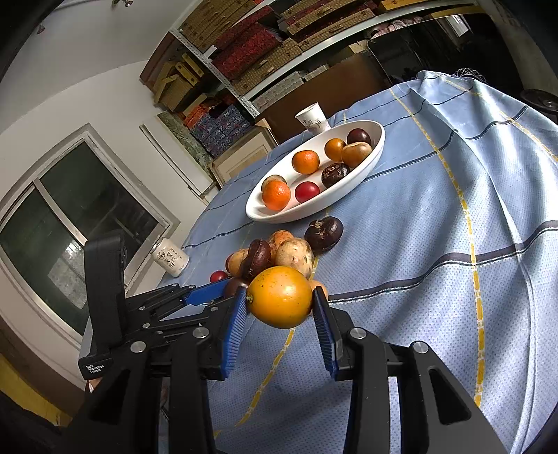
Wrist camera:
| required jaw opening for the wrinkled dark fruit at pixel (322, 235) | 1.5 inches |
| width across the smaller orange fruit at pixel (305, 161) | 1.8 inches |
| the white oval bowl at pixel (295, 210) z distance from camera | 9.4 inches |
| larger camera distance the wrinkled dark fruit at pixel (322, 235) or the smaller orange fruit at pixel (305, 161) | the smaller orange fruit |
